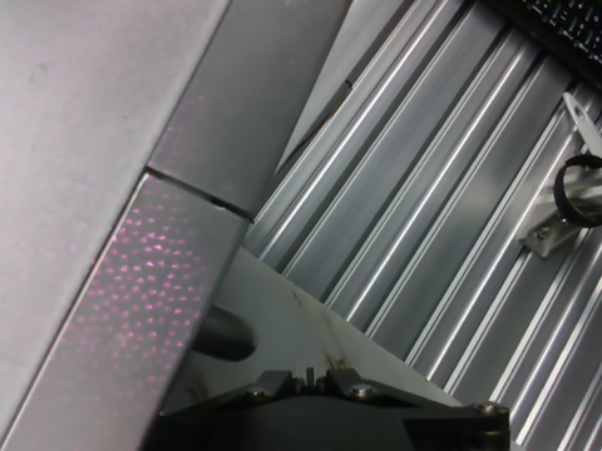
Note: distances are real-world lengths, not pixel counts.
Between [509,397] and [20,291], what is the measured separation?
0.428 metres

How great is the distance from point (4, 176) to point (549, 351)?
18.09 inches

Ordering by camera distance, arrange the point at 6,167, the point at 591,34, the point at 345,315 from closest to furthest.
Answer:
the point at 6,167 < the point at 345,315 < the point at 591,34

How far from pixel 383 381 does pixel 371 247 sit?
3.91 inches

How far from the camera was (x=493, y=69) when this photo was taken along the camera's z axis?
0.475 m

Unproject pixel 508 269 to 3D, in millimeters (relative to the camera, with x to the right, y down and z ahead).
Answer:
(171, 37, 463)

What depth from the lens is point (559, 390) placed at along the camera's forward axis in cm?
46.7

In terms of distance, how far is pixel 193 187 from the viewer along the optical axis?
11.9 cm

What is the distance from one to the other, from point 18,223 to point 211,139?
40mm

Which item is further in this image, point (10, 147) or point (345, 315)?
point (345, 315)

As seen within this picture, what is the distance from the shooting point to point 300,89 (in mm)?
128

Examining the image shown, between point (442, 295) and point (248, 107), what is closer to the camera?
point (248, 107)

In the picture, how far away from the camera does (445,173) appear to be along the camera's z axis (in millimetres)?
453

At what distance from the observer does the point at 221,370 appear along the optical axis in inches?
15.10

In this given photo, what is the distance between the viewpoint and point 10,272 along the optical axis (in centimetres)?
10.7

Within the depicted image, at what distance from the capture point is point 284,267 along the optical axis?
40.6 centimetres

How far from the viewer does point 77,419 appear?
4.32 inches

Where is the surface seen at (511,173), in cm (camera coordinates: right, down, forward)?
(17.6, -4.4, 47.2)

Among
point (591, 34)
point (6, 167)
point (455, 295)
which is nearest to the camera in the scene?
point (6, 167)

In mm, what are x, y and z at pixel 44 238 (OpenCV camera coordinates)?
(-49, 2, 109)

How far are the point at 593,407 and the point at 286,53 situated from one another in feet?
1.542

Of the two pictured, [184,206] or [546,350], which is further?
[546,350]
